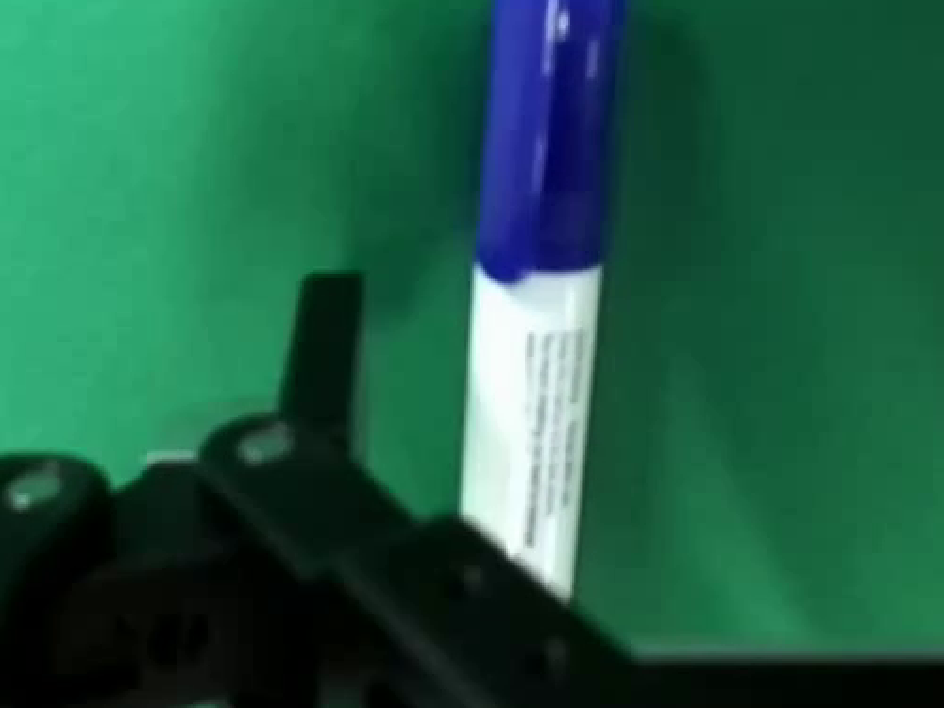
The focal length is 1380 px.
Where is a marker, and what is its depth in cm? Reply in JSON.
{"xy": [533, 286], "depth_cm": 16.5}
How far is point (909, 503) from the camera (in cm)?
18.9
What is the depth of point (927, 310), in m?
0.182
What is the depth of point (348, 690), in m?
0.100
